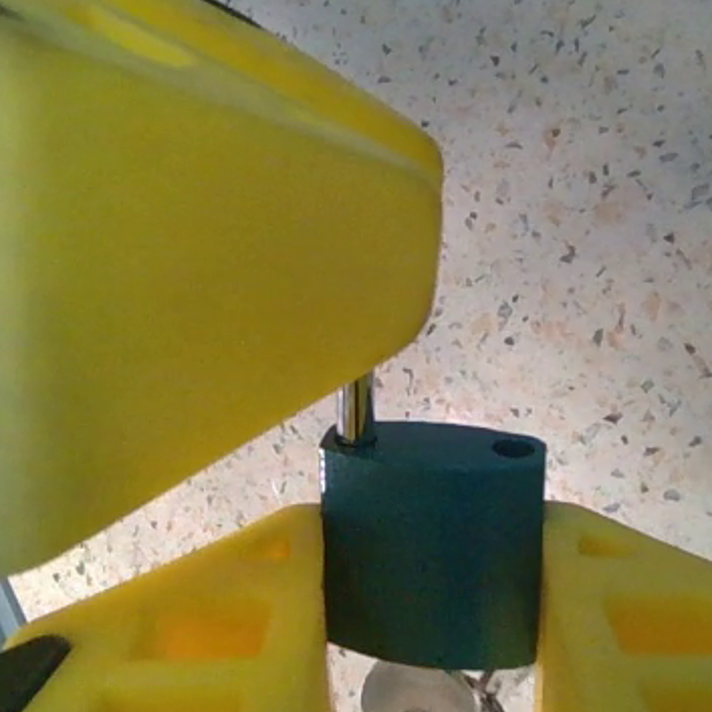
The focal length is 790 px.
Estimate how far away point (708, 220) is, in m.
0.142
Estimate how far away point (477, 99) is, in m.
0.173
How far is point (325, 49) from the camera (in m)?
0.201
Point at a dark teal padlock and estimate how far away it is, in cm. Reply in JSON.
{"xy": [432, 563], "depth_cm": 8.2}
